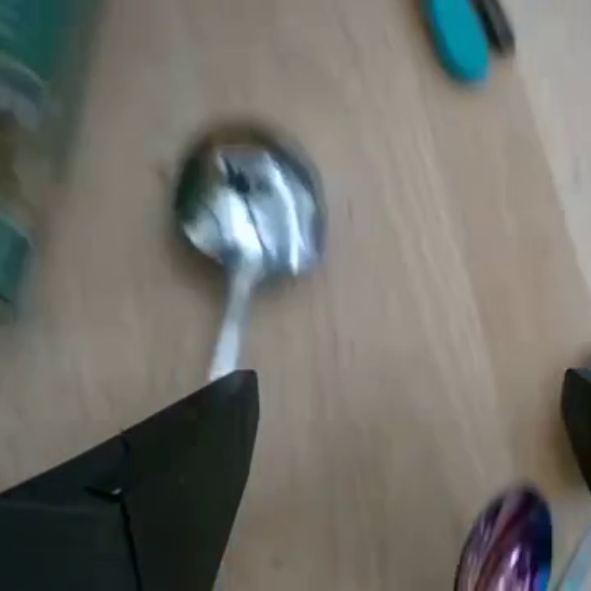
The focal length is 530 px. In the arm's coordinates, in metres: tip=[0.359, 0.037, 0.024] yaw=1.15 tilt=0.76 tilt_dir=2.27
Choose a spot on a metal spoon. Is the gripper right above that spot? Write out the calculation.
Metal spoon: pixel (248, 206)
Spot straight below the gripper: (357, 403)
Error right in the image ~ -0.032 m
Error up in the image ~ 0.044 m
Image right, in the arm's axes = (cos(yaw), sin(yaw)) = (cos(1.15), sin(1.15)) = (0.408, 0.913)
Image up, in the arm's axes = (-sin(yaw), cos(yaw)) = (-0.913, 0.408)
Move = error right * image right + error up * image up = -0.032 * (0.408, 0.913) + 0.044 * (-0.913, 0.408) = (-0.053, -0.011) m
New position = tip + move = (0.359, 0.037) + (-0.053, -0.011) = (0.306, 0.026) m
Length of the move = sqrt((-0.053)**2 + (-0.011)**2) = 0.054 m
Lined up (within 0.02 m)? 0.054 >= 0.02, so no
